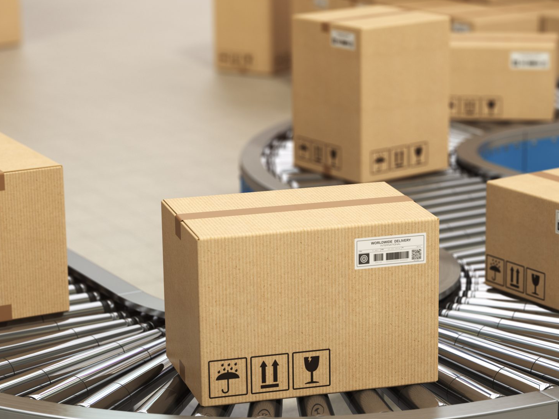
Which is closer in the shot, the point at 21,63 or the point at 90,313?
the point at 90,313

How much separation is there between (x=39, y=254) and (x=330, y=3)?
520cm

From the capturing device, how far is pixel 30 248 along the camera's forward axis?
3671 mm

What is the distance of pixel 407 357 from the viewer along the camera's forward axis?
3.22 metres

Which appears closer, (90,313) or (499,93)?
(90,313)

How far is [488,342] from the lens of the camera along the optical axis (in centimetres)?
358

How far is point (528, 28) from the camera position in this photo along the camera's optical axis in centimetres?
776

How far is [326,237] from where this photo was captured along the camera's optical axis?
3045mm

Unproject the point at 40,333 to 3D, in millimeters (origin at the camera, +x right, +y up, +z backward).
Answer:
(-700, -364, -3707)

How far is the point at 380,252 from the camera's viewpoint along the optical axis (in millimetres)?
3092

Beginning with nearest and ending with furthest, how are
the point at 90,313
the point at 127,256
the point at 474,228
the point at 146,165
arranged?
the point at 90,313 → the point at 474,228 → the point at 127,256 → the point at 146,165

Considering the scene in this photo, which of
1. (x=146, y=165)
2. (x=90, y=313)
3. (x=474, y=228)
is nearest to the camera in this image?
(x=90, y=313)

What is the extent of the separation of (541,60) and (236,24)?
3758mm

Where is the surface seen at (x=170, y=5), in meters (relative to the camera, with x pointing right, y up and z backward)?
(-1.06, 1.97, -12.40)

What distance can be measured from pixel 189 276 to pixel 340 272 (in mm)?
365

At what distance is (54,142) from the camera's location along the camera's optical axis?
769 cm

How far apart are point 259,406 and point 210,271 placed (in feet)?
1.40

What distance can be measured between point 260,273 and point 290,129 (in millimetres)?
3103

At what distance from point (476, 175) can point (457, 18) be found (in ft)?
8.54

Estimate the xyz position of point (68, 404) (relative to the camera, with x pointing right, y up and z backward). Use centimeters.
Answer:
(-53, -49, -315)

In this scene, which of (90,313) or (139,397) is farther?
(90,313)

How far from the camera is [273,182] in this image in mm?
5117

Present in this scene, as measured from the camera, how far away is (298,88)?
17.2 feet
